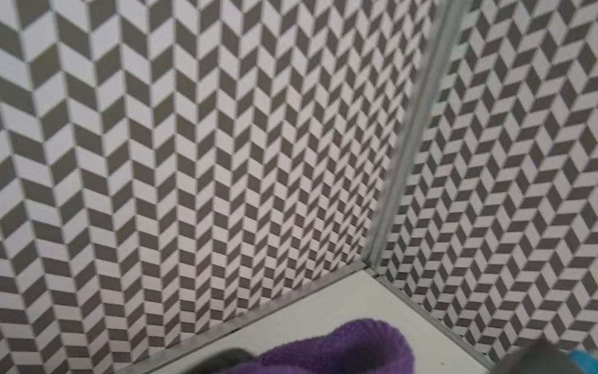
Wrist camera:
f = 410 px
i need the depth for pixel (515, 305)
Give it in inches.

It's about 27.1 in away.

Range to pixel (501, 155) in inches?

It's roughly 26.4 in from the lens.

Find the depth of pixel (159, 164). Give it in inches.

The camera is 17.6 in from pixel (159, 164).

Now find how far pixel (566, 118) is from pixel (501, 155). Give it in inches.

3.7 in or so.

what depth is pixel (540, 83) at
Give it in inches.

Pixel (540, 83) sits about 24.3 in away.

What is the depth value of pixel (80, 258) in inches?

The depth is 16.7 in.

